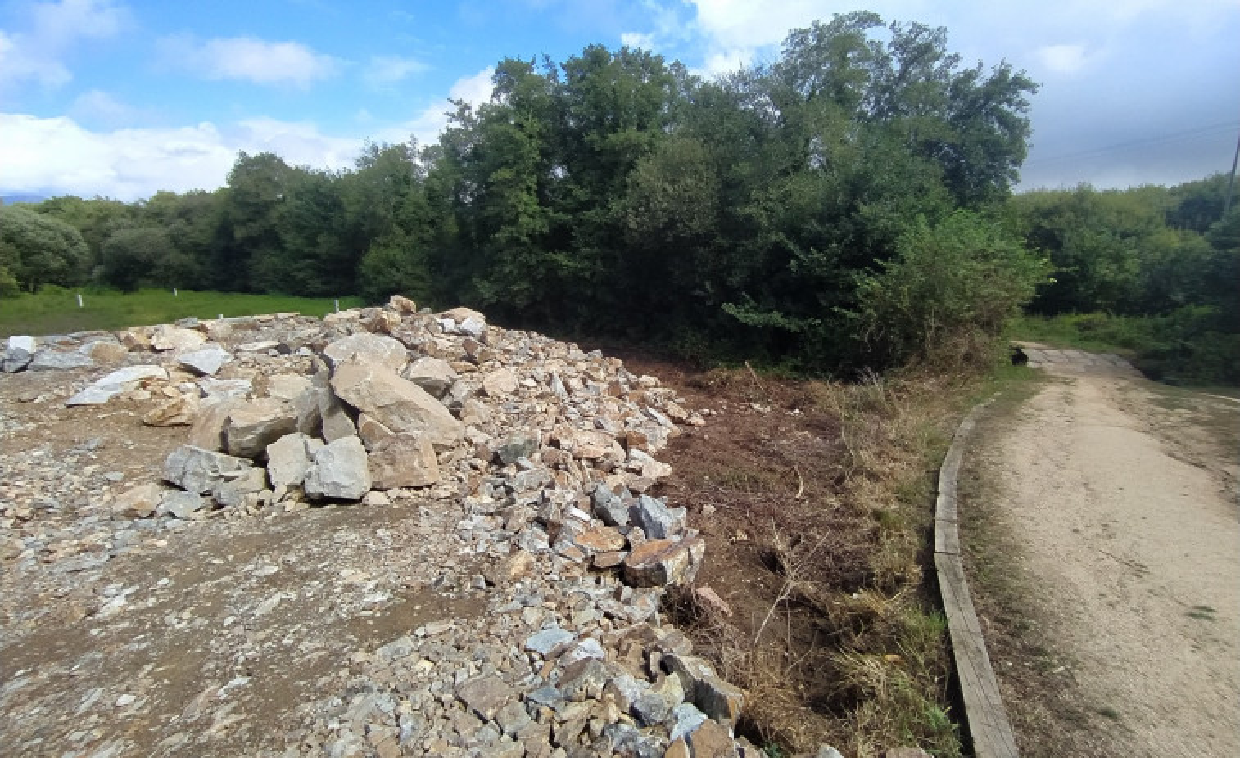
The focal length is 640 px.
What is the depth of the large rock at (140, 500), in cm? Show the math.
Opposite edges: (112, 508), (162, 496)
True size ≈ 39.4 cm
Apparent size = √((162 − 112)² + (508 − 496)²) = 51 px
Distance from the camera = focal length × true size / apparent size = 640 × 39.4 / 51 = 494.4 cm
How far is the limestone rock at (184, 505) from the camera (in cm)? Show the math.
Opposite edges: (160, 500), (204, 507)
True size ≈ 34.0 cm
Apparent size = √((204 − 160)² + (507 − 500)²) = 45 px
Distance from the camera = focal length × true size / apparent size = 640 × 34.0 / 45 = 483.6 cm
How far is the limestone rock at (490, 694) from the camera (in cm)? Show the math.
Opposite edges: (466, 709), (501, 677)
True size ≈ 21.7 cm
Apparent size = √((501 − 466)² + (709 − 677)²) = 47 px
Distance from the camera = focal length × true size / apparent size = 640 × 21.7 / 47 = 295.5 cm
